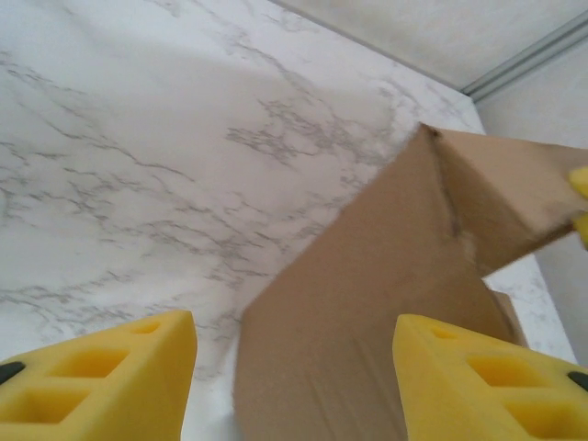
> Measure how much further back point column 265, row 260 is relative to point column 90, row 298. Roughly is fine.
0.07 m
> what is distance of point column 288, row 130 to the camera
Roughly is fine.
0.31 m
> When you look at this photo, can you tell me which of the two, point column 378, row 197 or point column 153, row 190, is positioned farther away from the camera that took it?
Point column 153, row 190
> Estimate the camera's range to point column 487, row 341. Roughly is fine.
0.08 m
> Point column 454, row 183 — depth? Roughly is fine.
0.12 m
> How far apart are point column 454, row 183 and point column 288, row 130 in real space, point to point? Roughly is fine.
0.21 m
